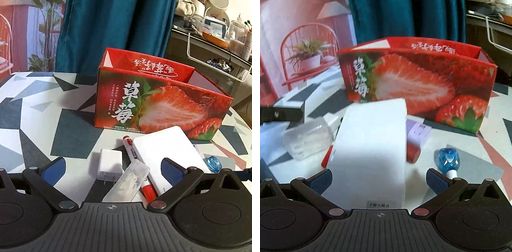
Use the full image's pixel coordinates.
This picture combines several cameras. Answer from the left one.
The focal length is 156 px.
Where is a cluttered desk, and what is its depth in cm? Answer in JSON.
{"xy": [219, 42], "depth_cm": 49.8}
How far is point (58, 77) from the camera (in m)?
0.51
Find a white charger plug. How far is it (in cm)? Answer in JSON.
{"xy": [110, 164], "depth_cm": 22.3}
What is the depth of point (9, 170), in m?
0.20
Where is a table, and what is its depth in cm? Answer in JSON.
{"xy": [32, 117], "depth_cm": 31.4}
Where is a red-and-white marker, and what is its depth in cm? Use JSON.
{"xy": [148, 190], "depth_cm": 20.5}
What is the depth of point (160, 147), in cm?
24.5
